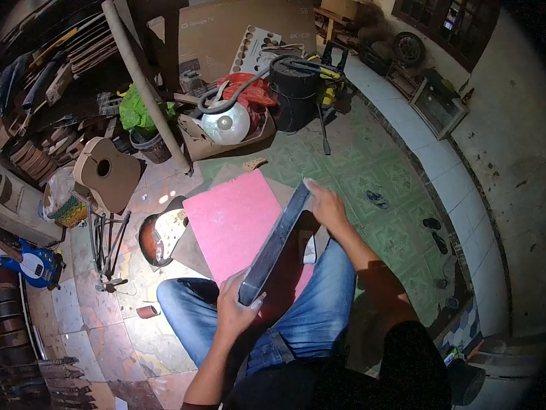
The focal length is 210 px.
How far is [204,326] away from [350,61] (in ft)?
8.401

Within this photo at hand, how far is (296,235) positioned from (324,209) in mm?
268

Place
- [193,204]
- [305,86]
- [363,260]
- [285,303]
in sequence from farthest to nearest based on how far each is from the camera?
[305,86]
[193,204]
[285,303]
[363,260]

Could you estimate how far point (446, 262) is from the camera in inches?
44.93

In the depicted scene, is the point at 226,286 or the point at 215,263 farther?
the point at 215,263

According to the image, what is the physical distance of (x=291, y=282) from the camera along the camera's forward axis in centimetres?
67.9

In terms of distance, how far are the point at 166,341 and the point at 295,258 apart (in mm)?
877

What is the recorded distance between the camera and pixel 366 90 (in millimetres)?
1684

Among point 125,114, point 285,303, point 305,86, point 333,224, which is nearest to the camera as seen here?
point 333,224

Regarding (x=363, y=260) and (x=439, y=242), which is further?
(x=439, y=242)

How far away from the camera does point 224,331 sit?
0.352 meters

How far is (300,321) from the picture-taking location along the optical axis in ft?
1.687

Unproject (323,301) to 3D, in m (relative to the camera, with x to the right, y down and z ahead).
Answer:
(0.148, 0.273, 0.540)

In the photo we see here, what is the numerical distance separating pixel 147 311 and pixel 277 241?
0.949 meters

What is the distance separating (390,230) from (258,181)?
38.12 inches

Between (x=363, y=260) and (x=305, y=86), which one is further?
(x=305, y=86)

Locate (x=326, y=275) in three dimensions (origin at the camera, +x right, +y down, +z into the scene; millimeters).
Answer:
(166, 213, 600)

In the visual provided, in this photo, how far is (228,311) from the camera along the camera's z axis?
368 mm

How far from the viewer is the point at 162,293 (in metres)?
0.539

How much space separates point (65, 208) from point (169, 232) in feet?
2.586

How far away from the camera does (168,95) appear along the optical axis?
1188 millimetres

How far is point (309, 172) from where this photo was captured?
1.337 metres

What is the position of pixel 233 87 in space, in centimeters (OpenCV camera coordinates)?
(-23.6, -75.8, 117.8)
